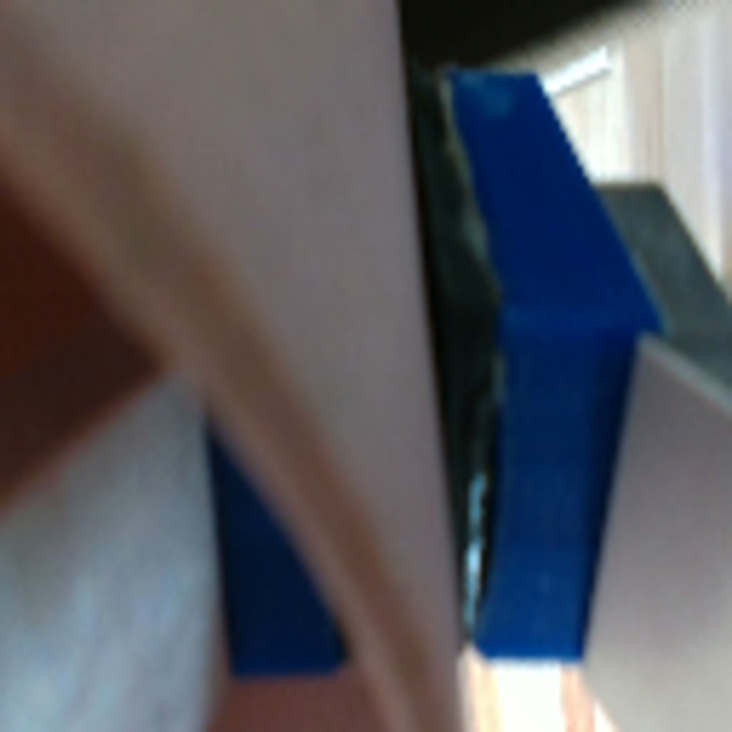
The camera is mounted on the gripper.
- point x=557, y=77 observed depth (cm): 59.0
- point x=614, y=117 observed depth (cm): 60.0
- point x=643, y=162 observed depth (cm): 61.1
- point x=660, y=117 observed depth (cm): 60.0
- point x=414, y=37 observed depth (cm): 57.6
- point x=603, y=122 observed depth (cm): 60.2
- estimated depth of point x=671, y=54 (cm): 58.5
